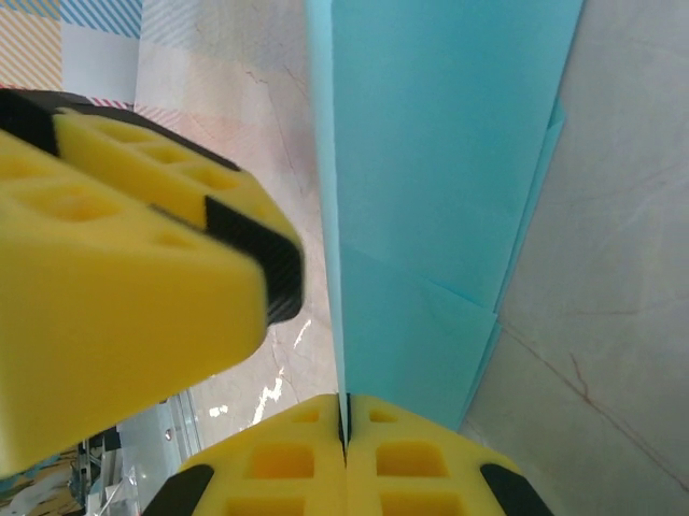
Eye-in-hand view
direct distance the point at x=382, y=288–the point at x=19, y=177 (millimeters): 81
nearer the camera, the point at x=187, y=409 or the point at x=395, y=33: point at x=395, y=33
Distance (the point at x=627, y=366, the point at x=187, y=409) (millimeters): 317
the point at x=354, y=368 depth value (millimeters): 121
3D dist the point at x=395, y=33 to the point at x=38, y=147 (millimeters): 88
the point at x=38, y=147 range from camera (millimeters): 91
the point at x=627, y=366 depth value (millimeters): 69
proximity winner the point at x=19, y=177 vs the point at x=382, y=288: point at x=19, y=177
